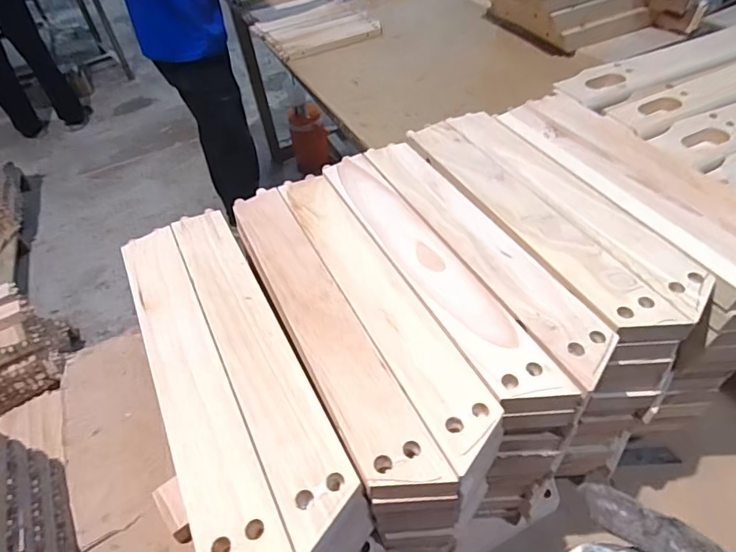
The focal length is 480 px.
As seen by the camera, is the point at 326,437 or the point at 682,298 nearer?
the point at 326,437

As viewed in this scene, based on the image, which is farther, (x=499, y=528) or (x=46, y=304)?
(x=46, y=304)

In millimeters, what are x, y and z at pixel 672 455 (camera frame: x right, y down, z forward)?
(322, 190, 512)

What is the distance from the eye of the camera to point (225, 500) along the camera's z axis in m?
0.255

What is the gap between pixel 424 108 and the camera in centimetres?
102.9

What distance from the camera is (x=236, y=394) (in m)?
0.298

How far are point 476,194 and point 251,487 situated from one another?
0.281 meters

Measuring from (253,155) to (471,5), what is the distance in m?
0.796

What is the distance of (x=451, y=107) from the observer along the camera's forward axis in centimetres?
102.5

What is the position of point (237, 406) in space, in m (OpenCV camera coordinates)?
(-0.079, 0.079, 0.293)

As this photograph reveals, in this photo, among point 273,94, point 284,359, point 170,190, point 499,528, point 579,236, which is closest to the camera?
point 284,359

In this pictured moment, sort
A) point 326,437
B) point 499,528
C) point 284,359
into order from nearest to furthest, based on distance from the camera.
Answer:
1. point 326,437
2. point 284,359
3. point 499,528

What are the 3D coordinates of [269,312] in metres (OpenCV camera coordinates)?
(-0.070, 0.026, 0.342)

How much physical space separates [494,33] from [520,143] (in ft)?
3.243

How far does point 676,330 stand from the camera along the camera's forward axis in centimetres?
31.0

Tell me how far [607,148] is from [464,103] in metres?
0.658

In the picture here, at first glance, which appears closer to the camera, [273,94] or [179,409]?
[179,409]

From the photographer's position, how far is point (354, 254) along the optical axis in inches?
14.70

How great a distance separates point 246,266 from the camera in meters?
0.375

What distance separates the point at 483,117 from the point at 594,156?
4.71 inches

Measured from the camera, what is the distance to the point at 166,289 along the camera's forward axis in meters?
0.363

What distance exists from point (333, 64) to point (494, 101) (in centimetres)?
41.3

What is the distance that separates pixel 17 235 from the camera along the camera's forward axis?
6.207 feet
